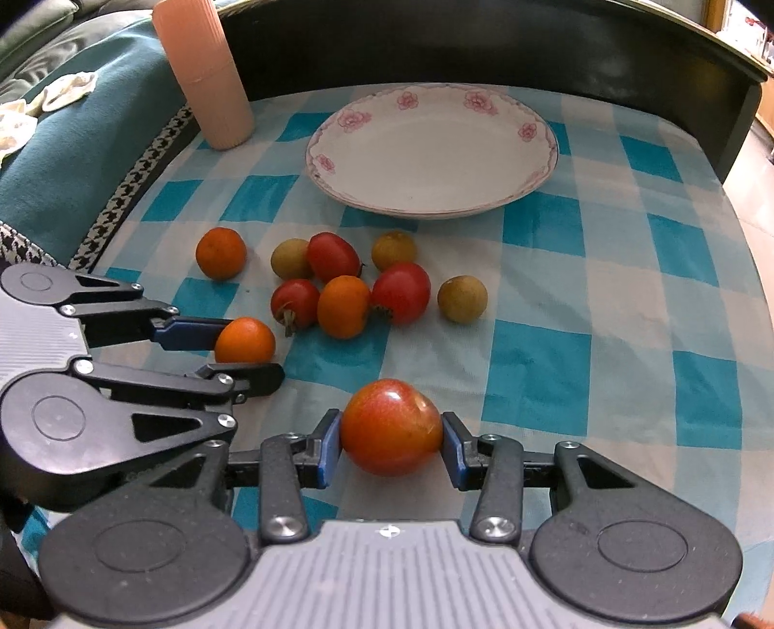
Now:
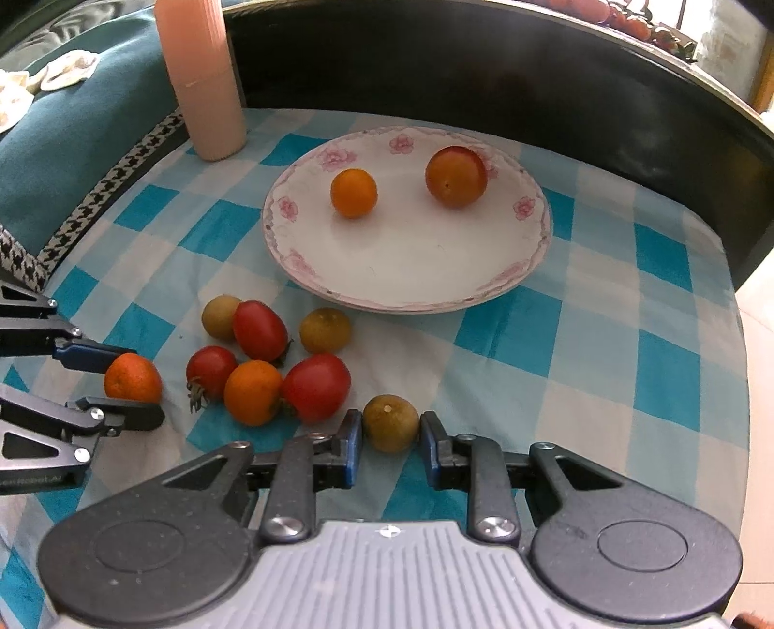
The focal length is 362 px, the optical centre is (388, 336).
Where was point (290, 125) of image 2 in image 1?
[290, 108]
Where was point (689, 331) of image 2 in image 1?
[687, 211]
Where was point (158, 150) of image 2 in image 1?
[168, 151]
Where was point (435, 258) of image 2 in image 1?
[466, 181]
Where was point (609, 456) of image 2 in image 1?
[653, 310]
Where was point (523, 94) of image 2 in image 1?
[500, 44]
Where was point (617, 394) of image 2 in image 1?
[644, 262]
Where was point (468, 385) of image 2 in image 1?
[524, 271]
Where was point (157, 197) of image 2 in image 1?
[181, 189]
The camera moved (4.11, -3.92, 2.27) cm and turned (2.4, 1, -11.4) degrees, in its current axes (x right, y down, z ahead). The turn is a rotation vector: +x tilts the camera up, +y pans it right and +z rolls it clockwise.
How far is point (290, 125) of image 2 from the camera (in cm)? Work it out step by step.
In image 1: (290, 108)
Lens distortion: too large to triangulate
Estimated depth ≈ 32.7 cm
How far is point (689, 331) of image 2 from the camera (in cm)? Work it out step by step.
In image 1: (687, 211)
Lens distortion: too large to triangulate
Estimated depth ≈ 18.6 cm
